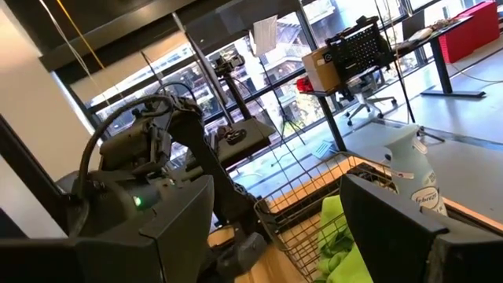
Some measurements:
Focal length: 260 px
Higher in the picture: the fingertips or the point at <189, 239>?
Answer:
The fingertips are higher in the picture.
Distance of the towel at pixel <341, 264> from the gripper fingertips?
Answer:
Looks like 0.413 meters.
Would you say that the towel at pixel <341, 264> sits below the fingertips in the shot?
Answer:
Yes.
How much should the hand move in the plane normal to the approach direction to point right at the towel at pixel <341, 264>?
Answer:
Go 0.138 meters right and 0.302 meters down.
